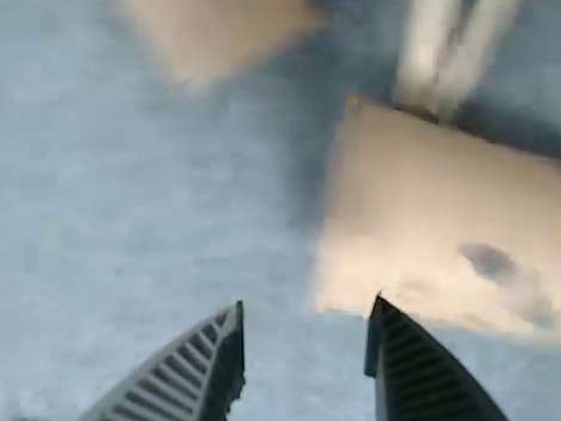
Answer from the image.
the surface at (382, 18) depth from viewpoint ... 7.4 inches.
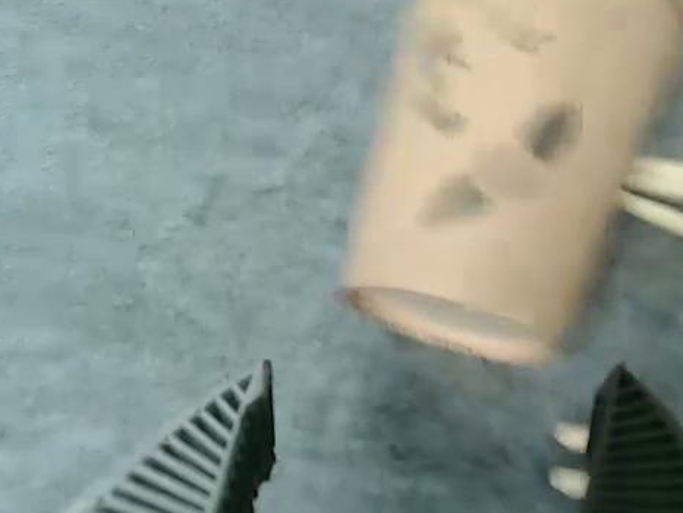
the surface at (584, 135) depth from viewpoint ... 5.1 inches.
